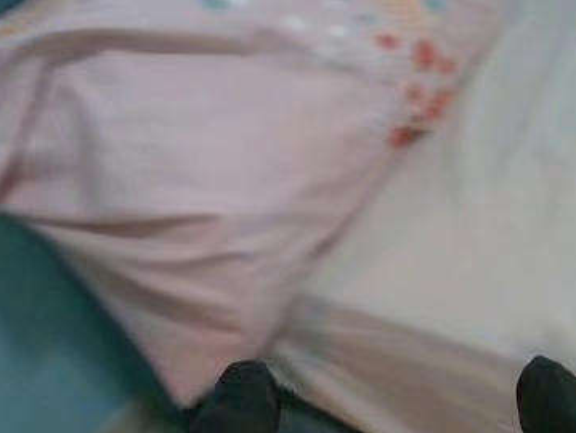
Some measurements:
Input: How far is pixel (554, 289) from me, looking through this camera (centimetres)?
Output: 51.2
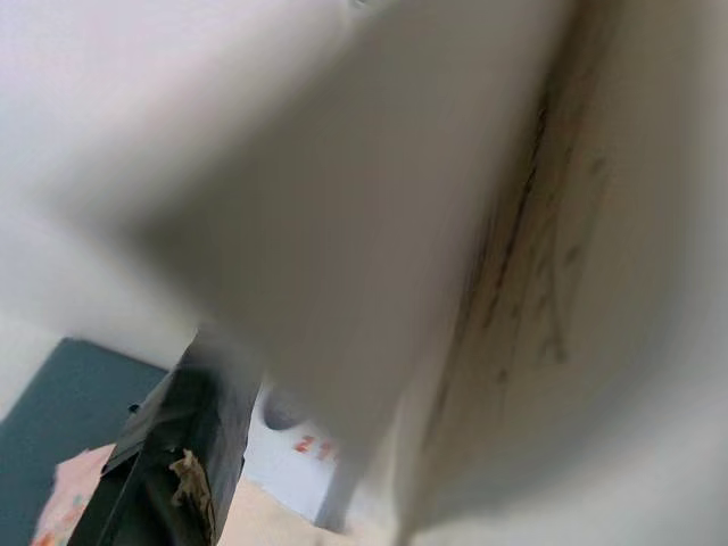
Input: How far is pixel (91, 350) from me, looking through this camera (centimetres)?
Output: 86.8
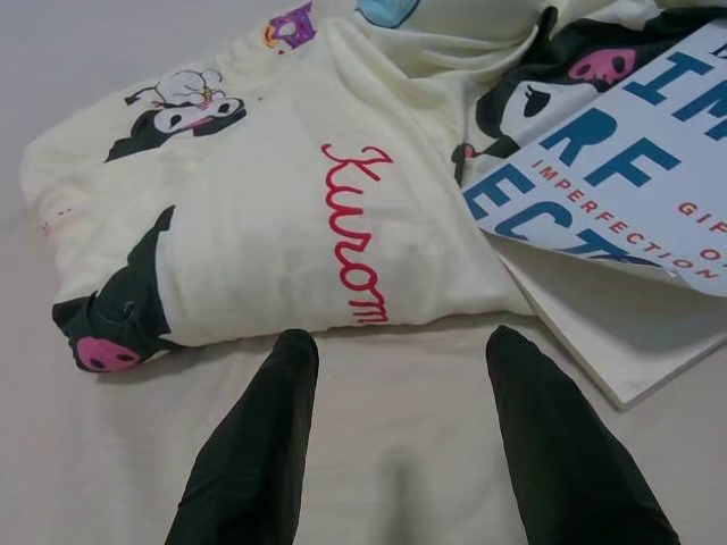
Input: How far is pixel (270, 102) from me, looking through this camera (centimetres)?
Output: 33.3
